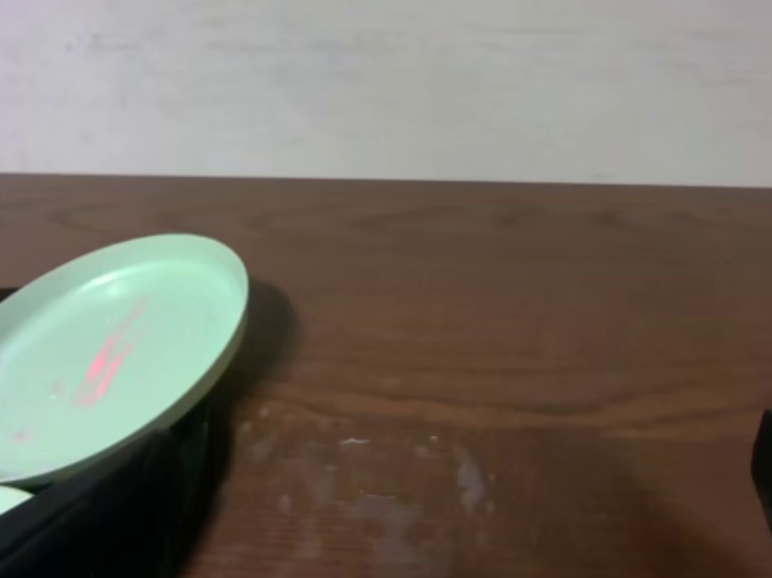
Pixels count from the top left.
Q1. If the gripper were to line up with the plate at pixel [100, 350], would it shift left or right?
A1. left

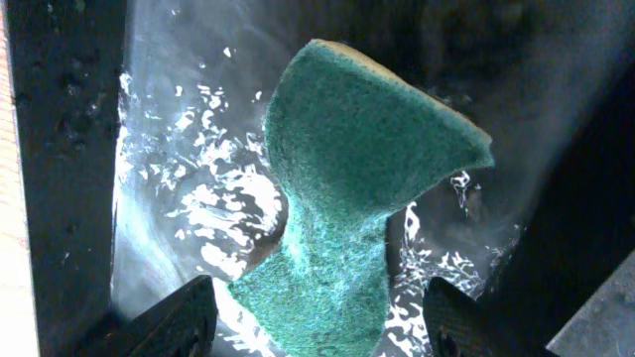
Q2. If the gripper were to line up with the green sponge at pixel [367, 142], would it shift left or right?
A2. right

